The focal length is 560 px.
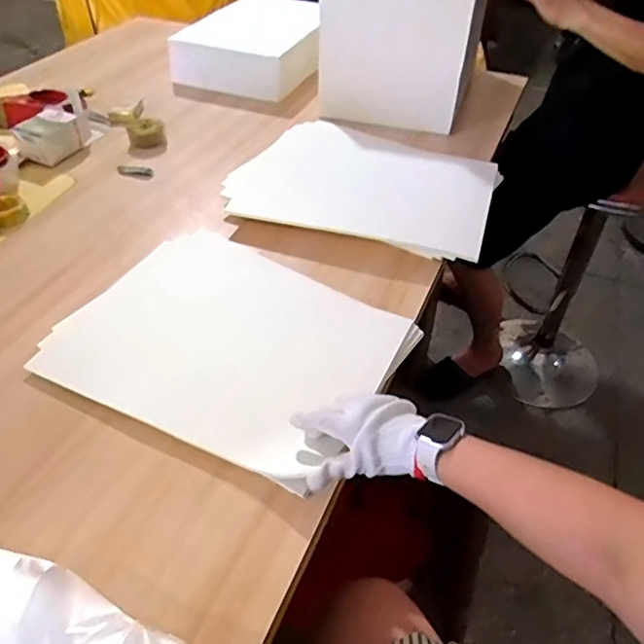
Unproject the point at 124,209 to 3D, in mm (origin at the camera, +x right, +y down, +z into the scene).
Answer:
(-365, -207, 1025)

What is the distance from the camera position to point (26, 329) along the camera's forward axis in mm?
796

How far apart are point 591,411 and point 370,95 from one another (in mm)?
1246

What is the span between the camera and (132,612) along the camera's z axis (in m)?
0.504

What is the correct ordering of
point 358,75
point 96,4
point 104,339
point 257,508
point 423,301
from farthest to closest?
point 96,4 → point 358,75 → point 423,301 → point 104,339 → point 257,508

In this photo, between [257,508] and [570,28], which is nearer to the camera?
[257,508]

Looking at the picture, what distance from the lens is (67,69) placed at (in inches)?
62.39

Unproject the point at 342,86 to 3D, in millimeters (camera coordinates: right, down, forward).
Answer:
(46, -522, 1230)

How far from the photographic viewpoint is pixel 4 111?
3.871 feet

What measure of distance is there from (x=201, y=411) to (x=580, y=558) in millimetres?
430

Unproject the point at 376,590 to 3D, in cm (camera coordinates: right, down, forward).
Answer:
(6.6, 32.3, 67.0)

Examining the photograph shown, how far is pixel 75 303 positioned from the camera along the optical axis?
2.769 ft

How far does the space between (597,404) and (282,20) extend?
4.916 ft

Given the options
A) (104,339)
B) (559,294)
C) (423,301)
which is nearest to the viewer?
(104,339)

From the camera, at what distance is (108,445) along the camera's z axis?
63.9 centimetres

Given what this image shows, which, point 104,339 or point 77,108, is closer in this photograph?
point 104,339

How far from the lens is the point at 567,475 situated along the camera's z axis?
17.60 inches

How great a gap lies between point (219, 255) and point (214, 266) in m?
0.031

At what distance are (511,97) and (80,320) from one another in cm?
119.2

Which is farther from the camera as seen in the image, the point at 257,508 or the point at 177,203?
the point at 177,203

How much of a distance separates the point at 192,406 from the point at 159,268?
0.256 m

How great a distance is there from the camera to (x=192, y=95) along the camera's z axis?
4.763ft

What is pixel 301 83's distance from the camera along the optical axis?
136.0 centimetres
